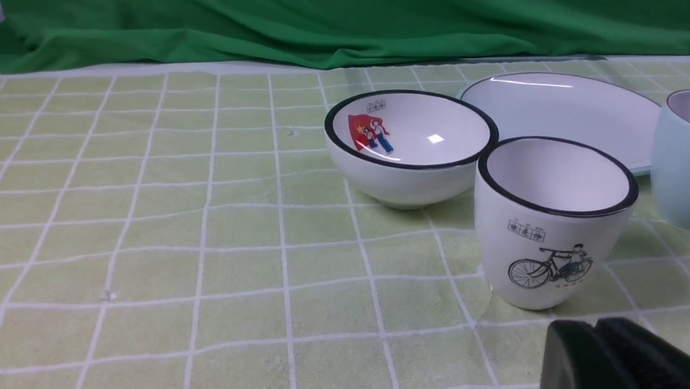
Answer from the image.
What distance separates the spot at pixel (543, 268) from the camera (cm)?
28.4 centimetres
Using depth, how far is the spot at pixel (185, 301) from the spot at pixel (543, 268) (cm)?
18.7 centimetres
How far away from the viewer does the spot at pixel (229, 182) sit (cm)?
41.4 centimetres
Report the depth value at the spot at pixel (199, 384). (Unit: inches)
10.6 inches
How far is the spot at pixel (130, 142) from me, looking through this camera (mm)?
458 millimetres
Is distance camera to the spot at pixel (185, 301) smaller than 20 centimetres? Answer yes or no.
no
